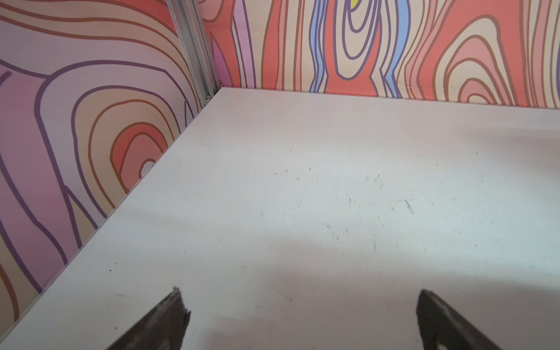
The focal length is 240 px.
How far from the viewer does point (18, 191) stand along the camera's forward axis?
0.25 metres

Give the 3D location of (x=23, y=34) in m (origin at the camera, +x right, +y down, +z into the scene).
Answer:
(-0.232, -0.120, 0.236)

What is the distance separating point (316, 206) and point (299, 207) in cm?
1.8

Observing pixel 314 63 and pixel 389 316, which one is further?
pixel 314 63

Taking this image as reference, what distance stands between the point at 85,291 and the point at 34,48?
0.22 metres

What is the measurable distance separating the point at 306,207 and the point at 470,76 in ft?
1.14

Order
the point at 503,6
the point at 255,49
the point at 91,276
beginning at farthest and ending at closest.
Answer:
the point at 255,49
the point at 503,6
the point at 91,276

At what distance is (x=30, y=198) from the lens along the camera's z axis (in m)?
0.26

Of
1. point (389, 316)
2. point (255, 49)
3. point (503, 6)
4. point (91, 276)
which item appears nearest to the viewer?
point (389, 316)

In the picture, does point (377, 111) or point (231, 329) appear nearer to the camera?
point (231, 329)

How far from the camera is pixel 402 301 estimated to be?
18.1cm

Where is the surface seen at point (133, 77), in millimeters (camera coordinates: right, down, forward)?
(-199, -126, 347)

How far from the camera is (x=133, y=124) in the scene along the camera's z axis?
35.4 centimetres

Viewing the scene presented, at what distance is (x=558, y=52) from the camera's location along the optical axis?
12.10 inches

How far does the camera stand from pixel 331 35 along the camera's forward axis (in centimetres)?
38.1

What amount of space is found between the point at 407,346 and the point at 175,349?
0.502 feet

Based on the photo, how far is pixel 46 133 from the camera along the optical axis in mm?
261

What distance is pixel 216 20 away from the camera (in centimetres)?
41.7

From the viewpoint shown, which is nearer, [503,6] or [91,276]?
[91,276]

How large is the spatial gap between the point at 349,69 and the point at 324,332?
1.228ft

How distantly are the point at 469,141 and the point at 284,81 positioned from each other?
31.2 centimetres

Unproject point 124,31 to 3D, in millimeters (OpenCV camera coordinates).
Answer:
(-200, -174, 325)

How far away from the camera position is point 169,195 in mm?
286
